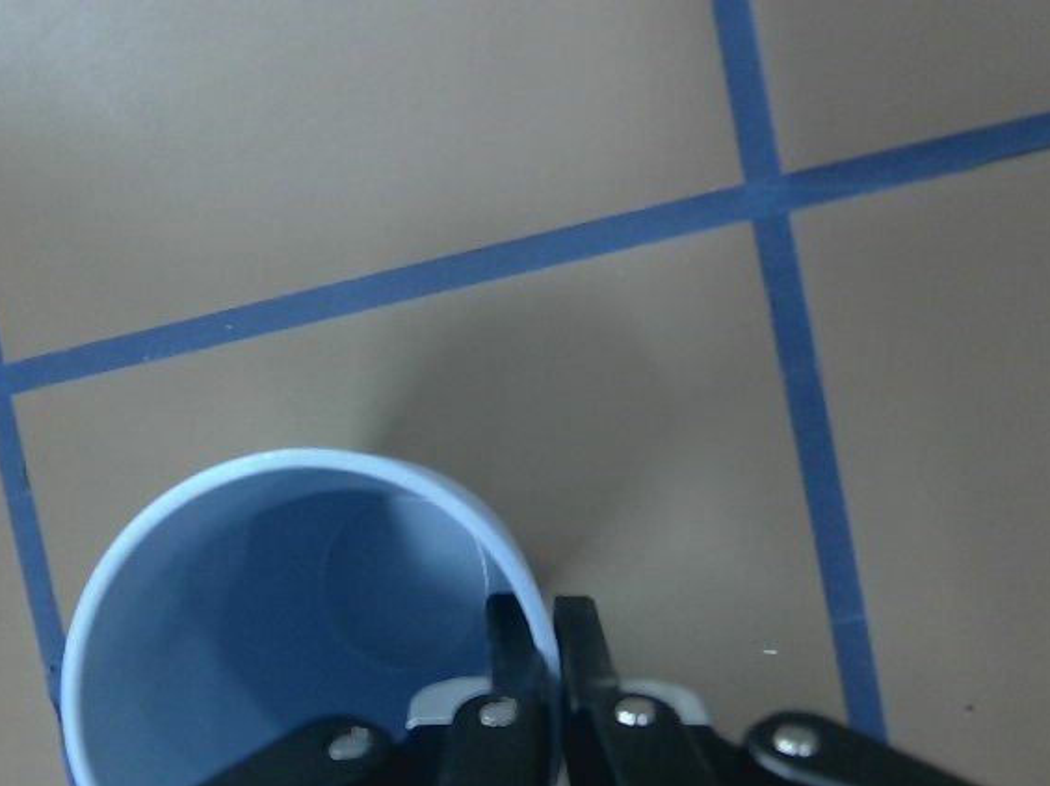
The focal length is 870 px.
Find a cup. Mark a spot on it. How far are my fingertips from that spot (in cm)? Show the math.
Where the fingertips would meet: at (544, 654), depth ≈ 15.9 cm
Cup: at (294, 586), depth ≈ 22.6 cm
Ahead = object depth − fingertip depth = 22.6 − 15.9 = 6.7 cm
Right of the fingertips ≈ -6.0 cm
Down from the fingertips ≈ -0.1 cm
Total distance = √(ahead² + right² + down²) = √(6.7² + (-6.0)² + (-0.1)²) = 9.0 cm
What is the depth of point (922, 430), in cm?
22.9
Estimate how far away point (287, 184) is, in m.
0.251
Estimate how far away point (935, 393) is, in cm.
22.8
